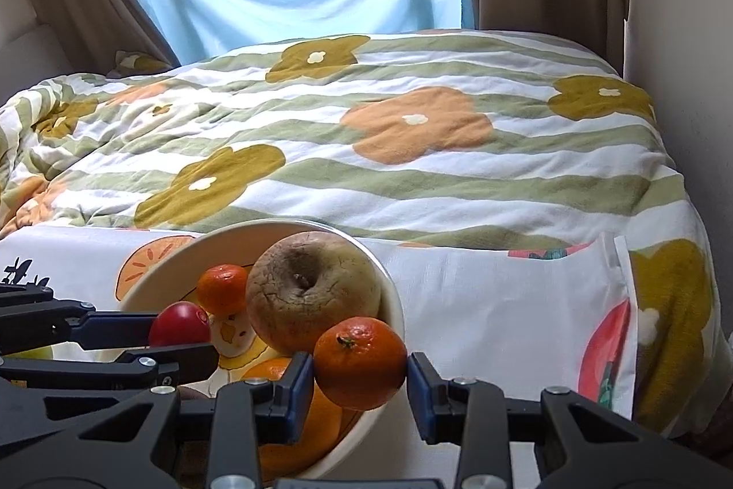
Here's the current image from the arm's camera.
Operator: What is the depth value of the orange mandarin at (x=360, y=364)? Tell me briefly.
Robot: The distance between the lens and the orange mandarin at (x=360, y=364) is 13.3 cm.
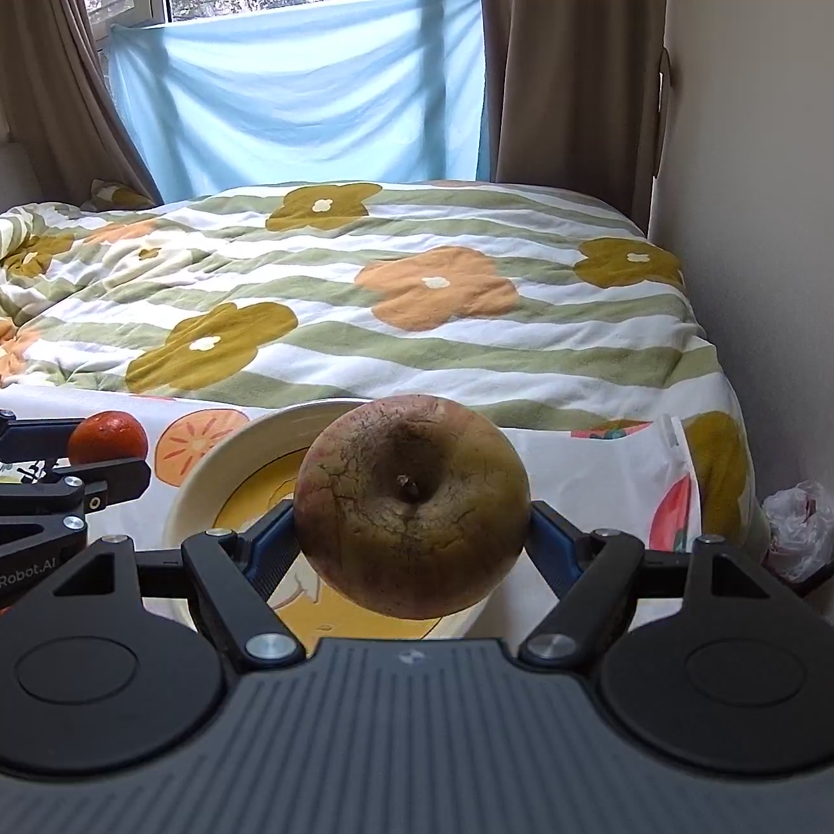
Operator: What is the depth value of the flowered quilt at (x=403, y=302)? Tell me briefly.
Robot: The distance between the lens and the flowered quilt at (x=403, y=302) is 78.6 cm.
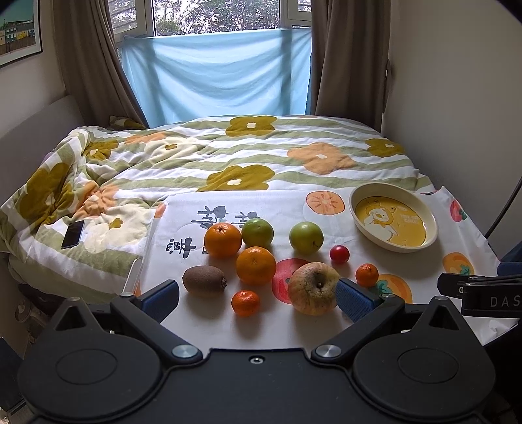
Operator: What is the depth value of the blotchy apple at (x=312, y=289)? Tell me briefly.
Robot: The distance between the lens and the blotchy apple at (x=312, y=289) is 28.2 cm.
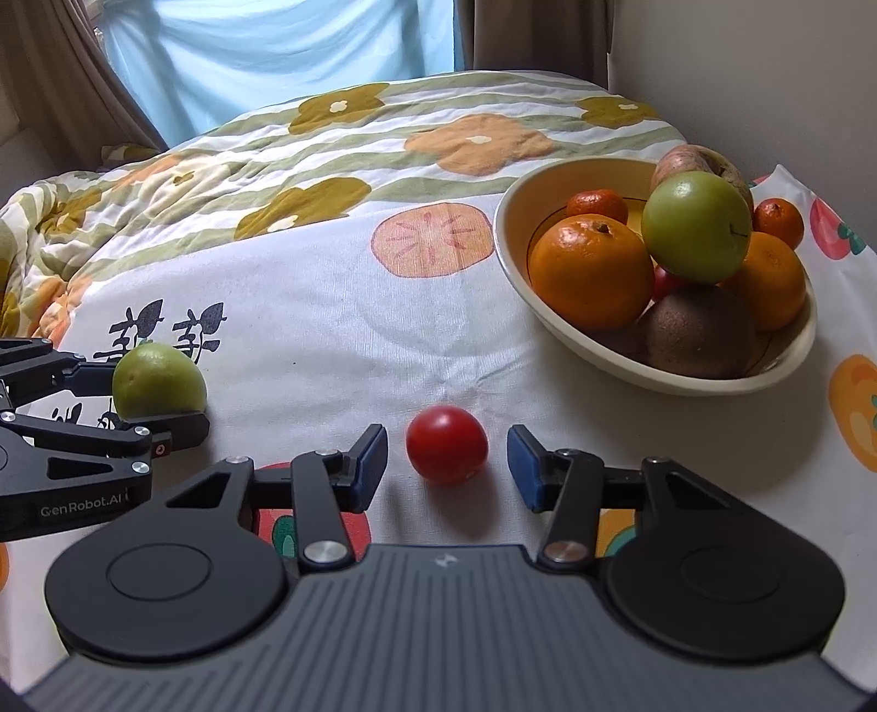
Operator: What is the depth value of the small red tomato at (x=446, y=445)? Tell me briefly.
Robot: The distance between the lens and the small red tomato at (x=446, y=445) is 14.3 cm.
